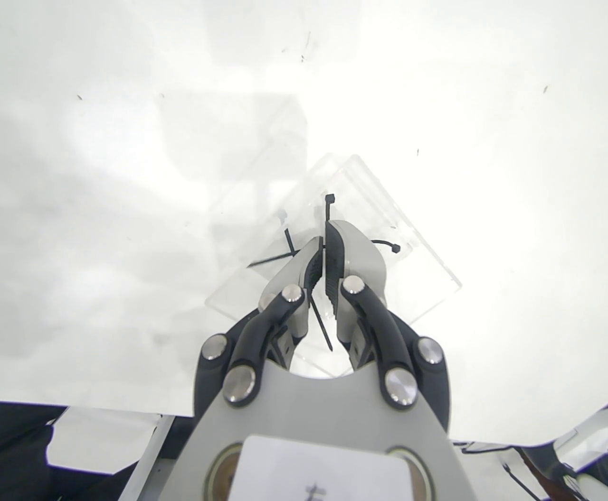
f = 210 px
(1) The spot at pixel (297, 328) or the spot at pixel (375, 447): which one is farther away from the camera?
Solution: The spot at pixel (297, 328)
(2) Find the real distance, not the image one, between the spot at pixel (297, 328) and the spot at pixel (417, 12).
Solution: 0.151m
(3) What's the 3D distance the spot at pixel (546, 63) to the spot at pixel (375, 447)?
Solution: 0.193m
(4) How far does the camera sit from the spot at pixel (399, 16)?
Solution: 0.098m
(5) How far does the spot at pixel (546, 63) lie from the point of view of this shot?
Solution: 0.115m
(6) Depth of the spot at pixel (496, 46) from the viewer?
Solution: 0.108m
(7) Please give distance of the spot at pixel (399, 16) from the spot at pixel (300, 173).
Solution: 0.085m
